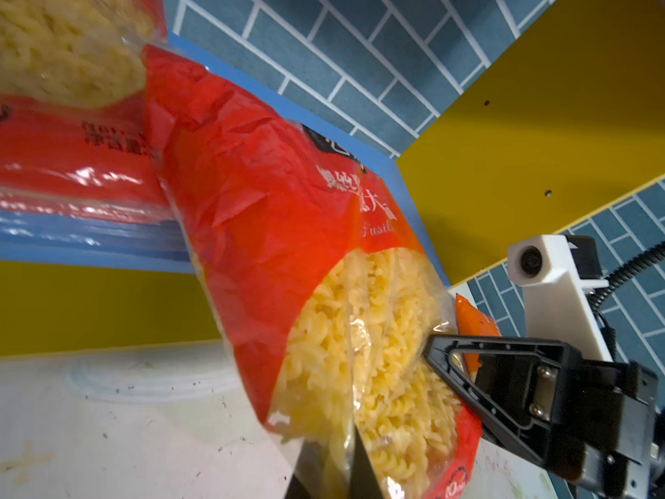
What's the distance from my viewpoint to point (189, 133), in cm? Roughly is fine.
11
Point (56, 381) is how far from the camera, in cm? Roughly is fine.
19
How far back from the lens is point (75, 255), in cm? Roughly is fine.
11
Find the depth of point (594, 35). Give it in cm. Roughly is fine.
28
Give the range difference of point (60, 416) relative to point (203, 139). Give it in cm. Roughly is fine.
7
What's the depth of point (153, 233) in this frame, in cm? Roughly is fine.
12
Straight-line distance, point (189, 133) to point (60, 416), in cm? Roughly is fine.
21
